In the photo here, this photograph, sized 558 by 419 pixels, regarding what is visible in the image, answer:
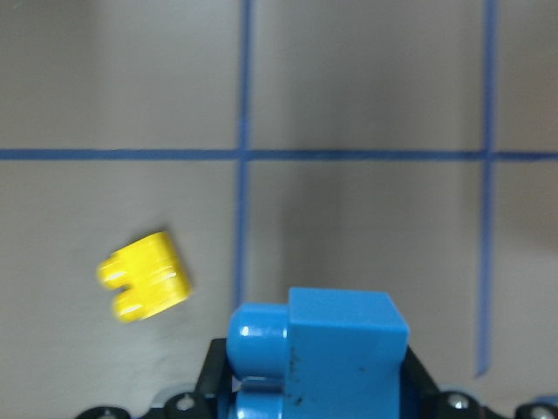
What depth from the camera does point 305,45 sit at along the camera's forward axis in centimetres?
38.5

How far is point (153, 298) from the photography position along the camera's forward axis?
0.340 m

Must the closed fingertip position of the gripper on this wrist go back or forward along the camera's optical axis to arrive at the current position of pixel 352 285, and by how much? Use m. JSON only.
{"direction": "forward", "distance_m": 0.226}

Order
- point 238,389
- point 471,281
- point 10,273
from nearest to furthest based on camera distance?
point 238,389 < point 10,273 < point 471,281

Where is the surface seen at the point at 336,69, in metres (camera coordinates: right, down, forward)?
(0.053, -0.136, 0.387)

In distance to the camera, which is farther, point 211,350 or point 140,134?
point 140,134

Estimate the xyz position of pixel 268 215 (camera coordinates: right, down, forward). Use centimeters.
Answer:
(-1.2, 0.4, 38.0)

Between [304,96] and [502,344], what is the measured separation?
1.020 feet

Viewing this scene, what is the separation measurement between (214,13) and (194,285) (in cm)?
25.4

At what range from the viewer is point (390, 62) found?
392 mm

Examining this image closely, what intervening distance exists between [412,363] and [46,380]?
363mm

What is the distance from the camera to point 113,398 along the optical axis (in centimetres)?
36.6

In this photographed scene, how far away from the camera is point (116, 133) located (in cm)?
36.9

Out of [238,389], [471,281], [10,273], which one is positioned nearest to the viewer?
[238,389]

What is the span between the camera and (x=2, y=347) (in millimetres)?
358

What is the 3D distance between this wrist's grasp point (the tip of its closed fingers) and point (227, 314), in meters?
0.228

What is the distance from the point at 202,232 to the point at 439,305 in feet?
0.785

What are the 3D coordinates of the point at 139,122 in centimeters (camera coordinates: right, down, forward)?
(-12.9, -8.1, 37.0)

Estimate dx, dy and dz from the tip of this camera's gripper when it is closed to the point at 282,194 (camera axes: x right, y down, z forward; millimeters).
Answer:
(-12, -73, 221)

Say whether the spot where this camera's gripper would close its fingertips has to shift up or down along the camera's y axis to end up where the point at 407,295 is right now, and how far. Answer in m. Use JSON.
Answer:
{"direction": "down", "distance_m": 0.024}

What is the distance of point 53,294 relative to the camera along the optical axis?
14.29 inches

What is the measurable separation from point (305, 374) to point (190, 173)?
283mm

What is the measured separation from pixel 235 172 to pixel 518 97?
29.0cm

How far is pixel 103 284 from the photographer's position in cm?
36.7

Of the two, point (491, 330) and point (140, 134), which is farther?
point (491, 330)

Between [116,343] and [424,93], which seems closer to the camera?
[116,343]

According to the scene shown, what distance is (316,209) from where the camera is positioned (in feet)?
1.261
